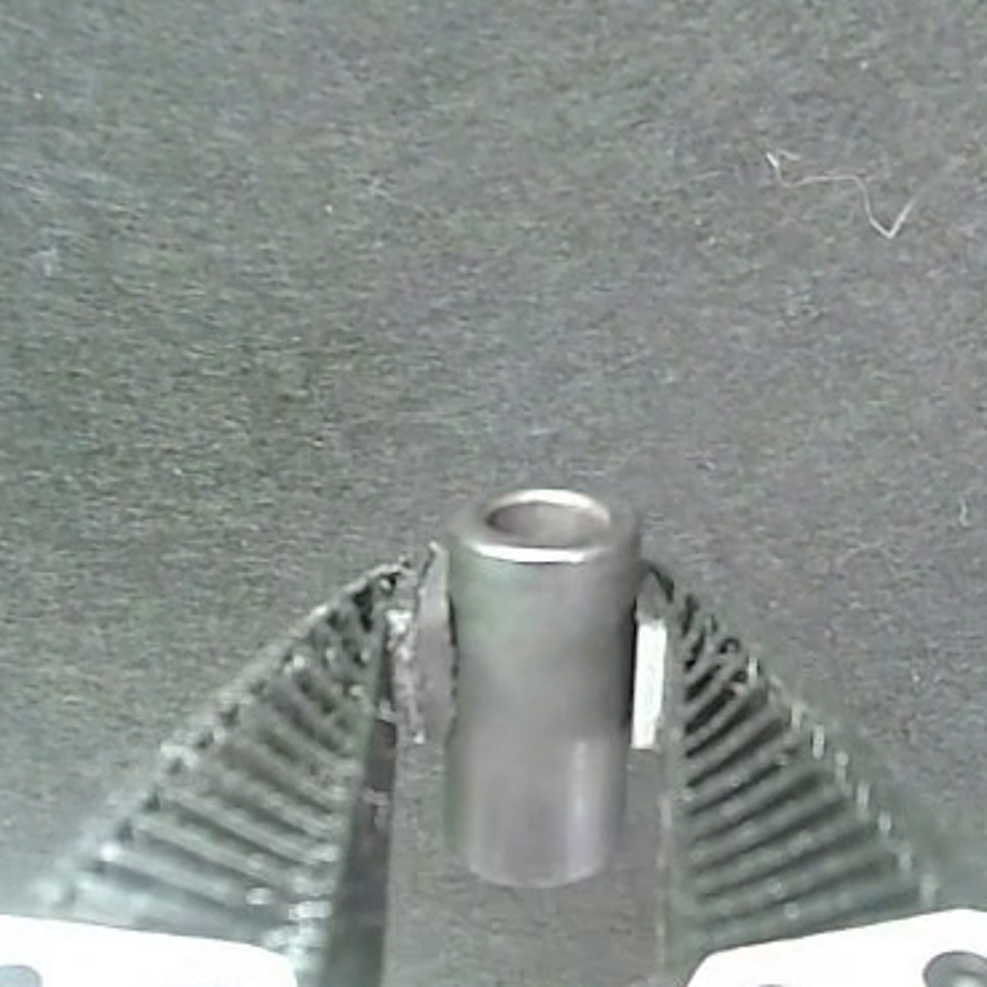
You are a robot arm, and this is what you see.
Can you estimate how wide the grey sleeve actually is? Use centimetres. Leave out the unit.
1.9
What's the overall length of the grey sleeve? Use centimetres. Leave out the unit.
4.2
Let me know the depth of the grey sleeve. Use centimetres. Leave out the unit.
12.3
